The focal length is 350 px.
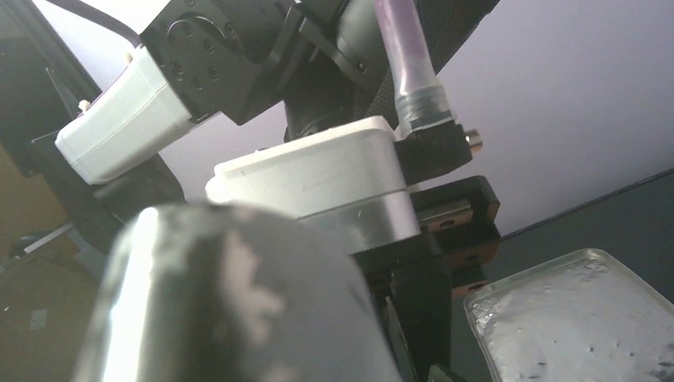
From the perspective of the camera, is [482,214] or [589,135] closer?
[482,214]

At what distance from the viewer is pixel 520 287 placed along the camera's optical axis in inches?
17.92

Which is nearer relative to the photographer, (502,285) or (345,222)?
(345,222)

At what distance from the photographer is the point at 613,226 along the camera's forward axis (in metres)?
0.462

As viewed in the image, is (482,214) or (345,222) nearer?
(345,222)

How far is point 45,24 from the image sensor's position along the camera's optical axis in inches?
19.77

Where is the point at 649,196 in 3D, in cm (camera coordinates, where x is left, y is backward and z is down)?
(-44.0, -47.3, 0.7)

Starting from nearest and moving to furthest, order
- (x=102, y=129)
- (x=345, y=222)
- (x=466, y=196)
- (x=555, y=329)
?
(x=345, y=222)
(x=466, y=196)
(x=102, y=129)
(x=555, y=329)

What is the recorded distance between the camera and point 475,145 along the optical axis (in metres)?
0.079

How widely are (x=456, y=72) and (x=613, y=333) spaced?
1.293 ft

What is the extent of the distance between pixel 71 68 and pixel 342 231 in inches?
25.26

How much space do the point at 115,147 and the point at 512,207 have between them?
602 mm

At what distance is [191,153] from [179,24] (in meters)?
0.500

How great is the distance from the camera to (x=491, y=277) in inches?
19.81

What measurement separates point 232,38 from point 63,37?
0.539m

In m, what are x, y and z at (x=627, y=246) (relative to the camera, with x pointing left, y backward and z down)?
(-0.369, -0.426, 0.068)

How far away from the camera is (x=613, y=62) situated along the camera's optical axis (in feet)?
1.669

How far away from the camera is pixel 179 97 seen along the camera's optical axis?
0.198m

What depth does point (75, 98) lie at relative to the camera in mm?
546

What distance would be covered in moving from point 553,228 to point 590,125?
0.591ft

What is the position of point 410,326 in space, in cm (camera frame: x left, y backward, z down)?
(-2.5, -11.1, 4.3)

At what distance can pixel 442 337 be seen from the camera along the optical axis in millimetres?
112

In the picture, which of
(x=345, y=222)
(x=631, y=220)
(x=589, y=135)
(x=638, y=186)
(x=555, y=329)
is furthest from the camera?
(x=589, y=135)
